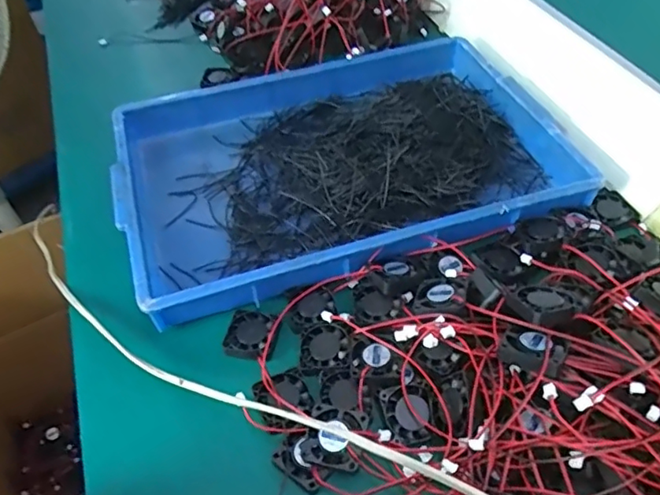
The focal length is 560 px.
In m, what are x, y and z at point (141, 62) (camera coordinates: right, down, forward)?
(-0.282, -0.276, 0.840)

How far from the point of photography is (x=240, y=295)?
46.2cm

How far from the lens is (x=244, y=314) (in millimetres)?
473

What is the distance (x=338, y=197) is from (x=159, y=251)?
0.176 metres

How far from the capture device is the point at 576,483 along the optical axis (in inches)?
13.03

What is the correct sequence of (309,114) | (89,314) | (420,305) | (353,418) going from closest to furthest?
(353,418) → (420,305) → (89,314) → (309,114)

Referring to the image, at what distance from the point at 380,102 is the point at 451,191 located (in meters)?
0.159

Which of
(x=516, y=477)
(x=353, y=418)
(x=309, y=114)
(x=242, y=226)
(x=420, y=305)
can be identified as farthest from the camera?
(x=309, y=114)

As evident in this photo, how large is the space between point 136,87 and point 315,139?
0.351 metres

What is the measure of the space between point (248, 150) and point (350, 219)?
0.162 meters

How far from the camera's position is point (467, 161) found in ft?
1.844

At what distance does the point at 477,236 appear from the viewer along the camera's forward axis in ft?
1.628

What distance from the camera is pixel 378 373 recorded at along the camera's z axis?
1.358ft

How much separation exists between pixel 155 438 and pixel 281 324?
0.128m

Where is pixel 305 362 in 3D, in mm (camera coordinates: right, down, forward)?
(-19, 90, 438)

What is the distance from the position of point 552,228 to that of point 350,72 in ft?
1.066

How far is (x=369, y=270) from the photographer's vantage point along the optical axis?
482 millimetres

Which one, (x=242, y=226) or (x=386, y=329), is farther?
(x=242, y=226)

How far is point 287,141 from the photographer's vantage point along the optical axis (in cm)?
62.3

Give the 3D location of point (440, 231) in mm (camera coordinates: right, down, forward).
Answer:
(97, -14, 489)

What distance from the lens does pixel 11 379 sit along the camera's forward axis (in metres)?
1.014

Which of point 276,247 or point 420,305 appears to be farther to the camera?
point 276,247

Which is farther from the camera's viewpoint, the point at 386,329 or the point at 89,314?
the point at 89,314
